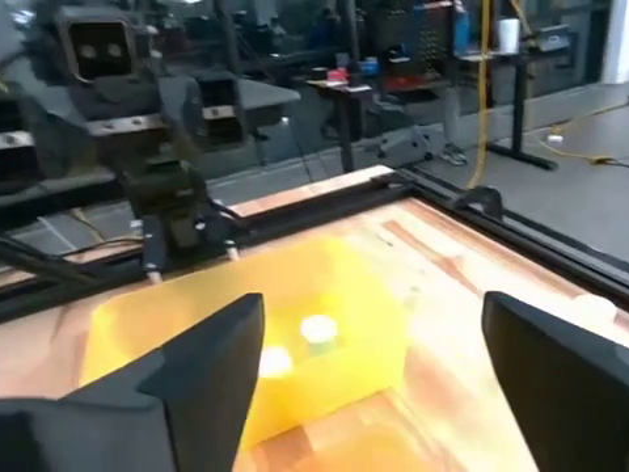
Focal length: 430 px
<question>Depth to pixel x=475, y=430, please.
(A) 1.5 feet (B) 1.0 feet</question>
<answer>(B) 1.0 feet</answer>
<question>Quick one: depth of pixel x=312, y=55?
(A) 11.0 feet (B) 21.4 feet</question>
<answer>(A) 11.0 feet</answer>
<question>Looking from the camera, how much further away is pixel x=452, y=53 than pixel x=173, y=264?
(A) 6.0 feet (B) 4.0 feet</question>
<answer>(A) 6.0 feet</answer>
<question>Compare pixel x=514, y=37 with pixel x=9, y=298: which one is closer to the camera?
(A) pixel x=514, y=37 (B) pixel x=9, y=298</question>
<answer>(B) pixel x=9, y=298</answer>
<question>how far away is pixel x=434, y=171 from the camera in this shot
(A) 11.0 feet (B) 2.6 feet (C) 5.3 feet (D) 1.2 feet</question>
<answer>(A) 11.0 feet</answer>
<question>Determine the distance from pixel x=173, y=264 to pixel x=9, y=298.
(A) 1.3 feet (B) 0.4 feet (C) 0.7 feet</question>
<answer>(C) 0.7 feet</answer>
